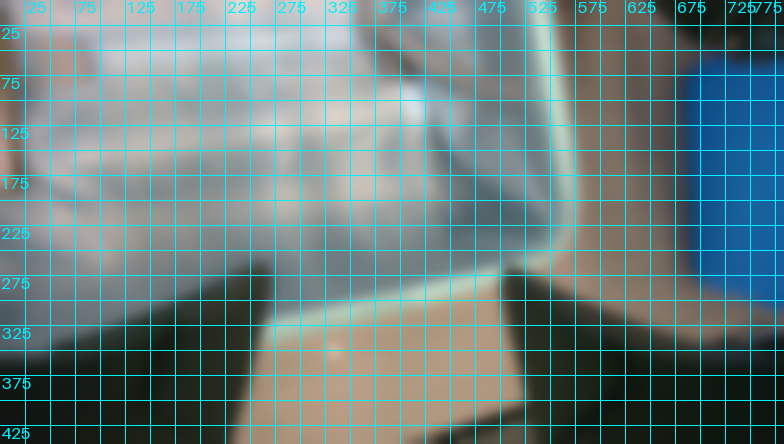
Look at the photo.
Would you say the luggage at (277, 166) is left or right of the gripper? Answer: left
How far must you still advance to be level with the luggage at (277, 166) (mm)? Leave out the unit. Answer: 159
